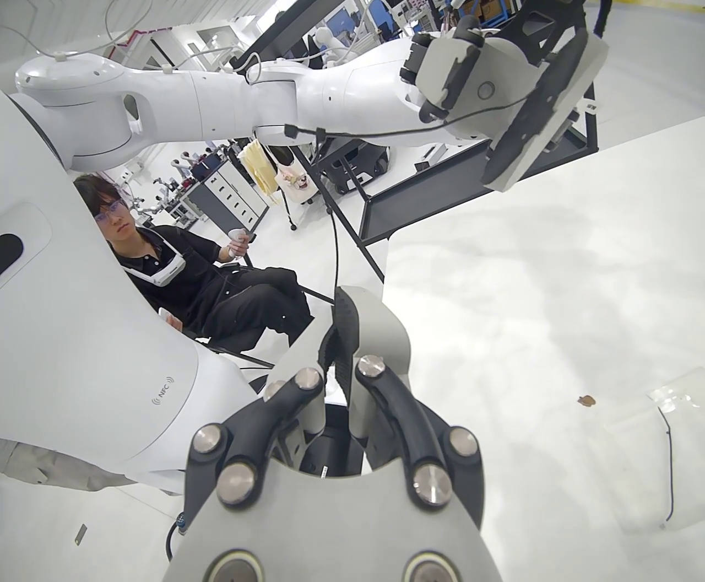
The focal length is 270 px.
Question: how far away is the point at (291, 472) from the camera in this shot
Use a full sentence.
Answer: In this image, the depth of the point at (291, 472) is roughly 2.4 in.

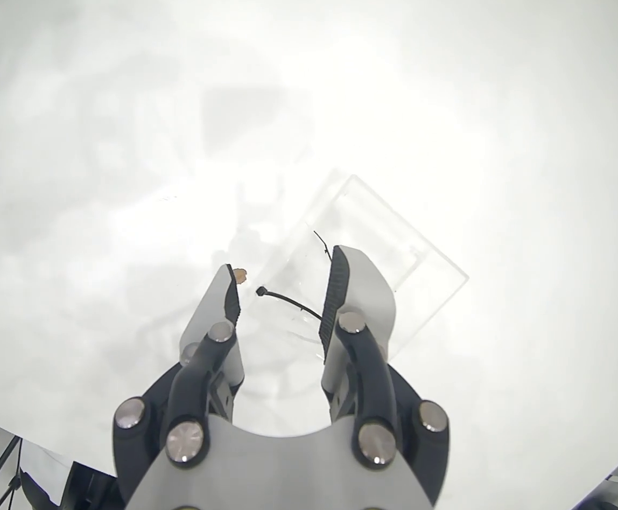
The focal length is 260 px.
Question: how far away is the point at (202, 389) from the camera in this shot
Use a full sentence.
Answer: In this image, the depth of the point at (202, 389) is roughly 2.6 in.

